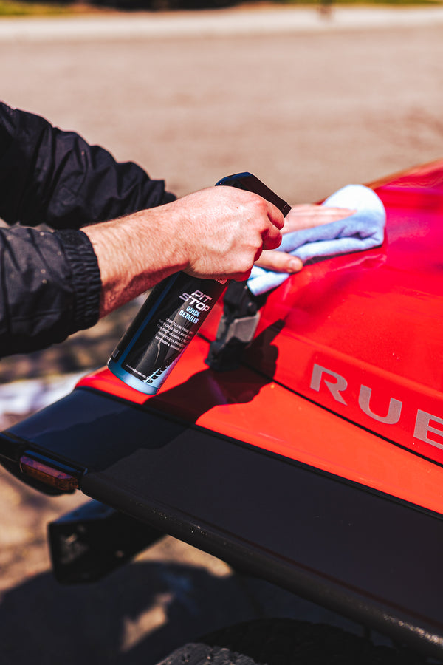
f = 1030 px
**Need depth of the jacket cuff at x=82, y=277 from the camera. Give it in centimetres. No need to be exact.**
I'd say 93 cm.

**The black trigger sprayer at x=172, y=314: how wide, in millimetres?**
60 mm wide.

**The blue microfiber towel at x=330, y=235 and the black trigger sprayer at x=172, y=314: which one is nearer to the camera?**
The nearer one is the black trigger sprayer.

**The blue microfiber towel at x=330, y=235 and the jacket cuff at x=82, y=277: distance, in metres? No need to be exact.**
Straight line: 0.38 m.

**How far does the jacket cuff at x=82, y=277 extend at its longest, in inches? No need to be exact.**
I'd say 4 in.

